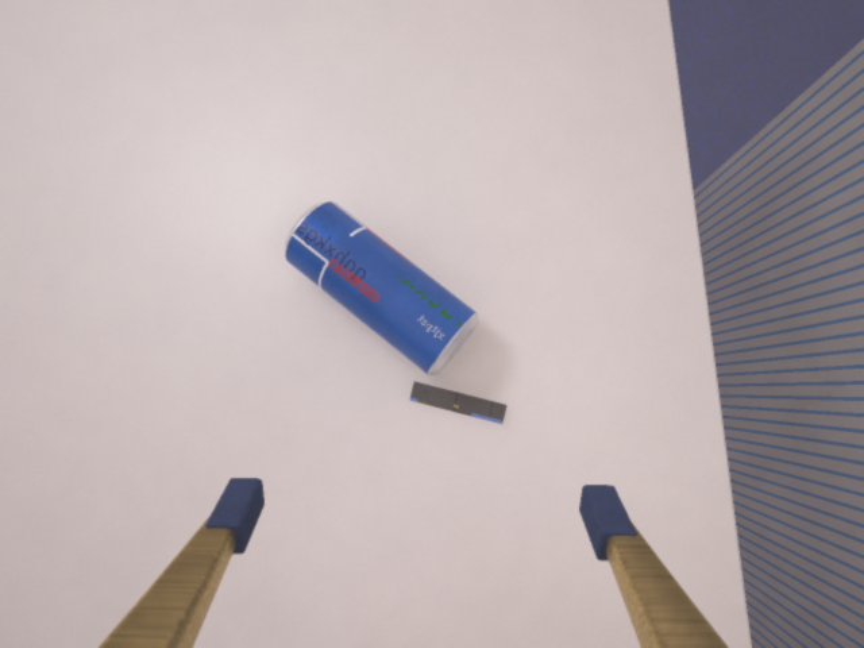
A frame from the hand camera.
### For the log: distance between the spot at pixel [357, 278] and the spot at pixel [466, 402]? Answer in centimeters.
11.6 cm

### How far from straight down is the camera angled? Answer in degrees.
8 degrees

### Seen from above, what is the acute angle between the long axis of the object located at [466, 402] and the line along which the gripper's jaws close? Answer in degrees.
13 degrees

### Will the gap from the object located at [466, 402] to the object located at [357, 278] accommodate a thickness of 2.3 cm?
no

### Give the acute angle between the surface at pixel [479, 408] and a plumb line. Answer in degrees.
90 degrees

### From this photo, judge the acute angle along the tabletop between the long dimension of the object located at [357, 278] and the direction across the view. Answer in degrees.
39 degrees

